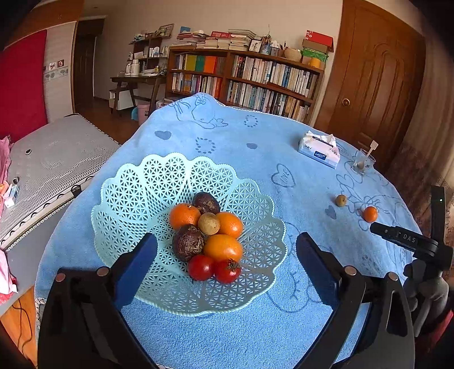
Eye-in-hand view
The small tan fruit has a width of 24 millimetres.
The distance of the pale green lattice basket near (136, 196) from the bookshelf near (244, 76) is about 1524 millimetres.
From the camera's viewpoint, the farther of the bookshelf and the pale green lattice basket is the bookshelf.
